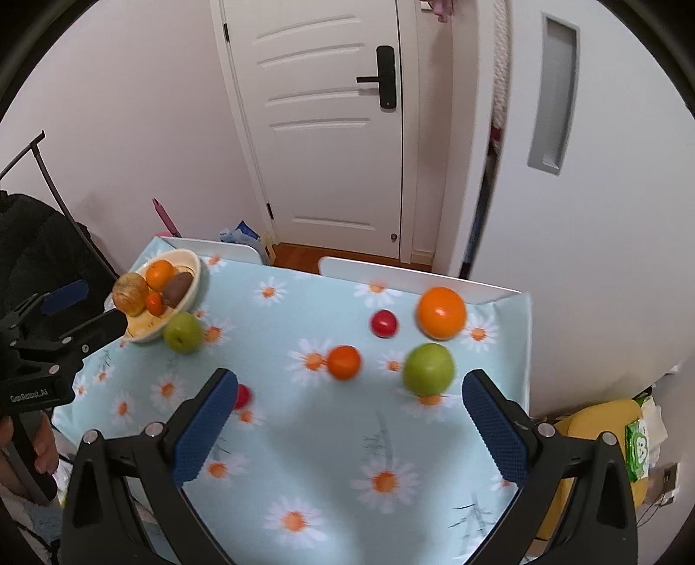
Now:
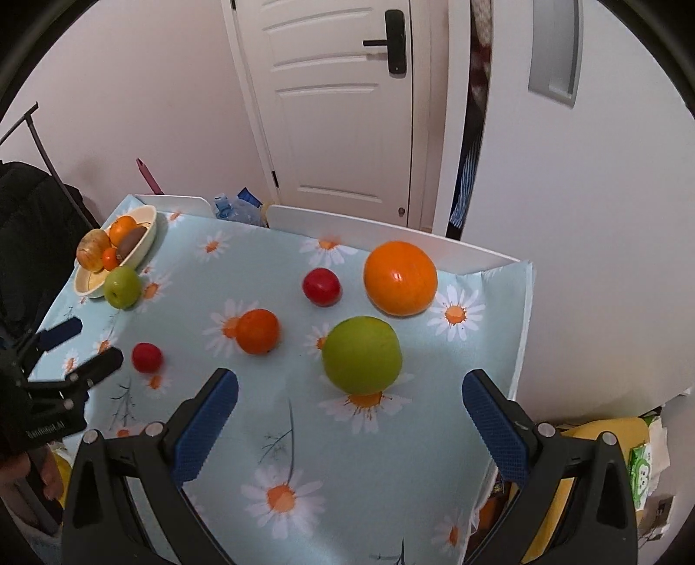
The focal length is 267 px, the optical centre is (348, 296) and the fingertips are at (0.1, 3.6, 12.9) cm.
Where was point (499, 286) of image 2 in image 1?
[508, 312]
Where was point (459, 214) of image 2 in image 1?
[469, 251]
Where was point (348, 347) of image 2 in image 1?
[428, 366]
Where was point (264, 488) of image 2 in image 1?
[370, 478]
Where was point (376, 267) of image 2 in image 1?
[426, 307]
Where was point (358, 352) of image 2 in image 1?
[433, 369]
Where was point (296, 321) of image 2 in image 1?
[368, 351]
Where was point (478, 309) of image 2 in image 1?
[494, 329]
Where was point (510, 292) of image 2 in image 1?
[516, 315]
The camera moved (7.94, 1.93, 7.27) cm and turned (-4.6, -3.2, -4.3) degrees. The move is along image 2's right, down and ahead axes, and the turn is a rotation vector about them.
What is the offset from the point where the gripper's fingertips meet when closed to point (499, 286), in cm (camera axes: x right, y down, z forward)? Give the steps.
In image 1: (508, 312)
Lens distortion: too large to triangulate
Estimated depth ≈ 19.0 cm
Right of the camera ≈ 12.2 cm
Down from the camera ≈ -0.8 cm
Offset = (right, down, depth) - fingertips = (12.2, -0.8, 19.0) - (0.1, 3.6, 12.9) = (12.1, -4.4, 6.1) cm
Is that point where the fingertips would close? no
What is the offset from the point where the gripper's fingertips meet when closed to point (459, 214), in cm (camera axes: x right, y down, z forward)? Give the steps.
In image 1: (469, 251)
Lens distortion: too large to triangulate
Estimated depth ≈ 27.4 cm
Right of the camera ≈ 12.6 cm
Down from the camera ≈ -9.2 cm
Offset = (right, down, depth) - fingertips = (12.6, -9.2, 27.4) - (0.1, 3.6, 12.9) = (12.5, -12.8, 14.5) cm
Is that point where the fingertips would close? no
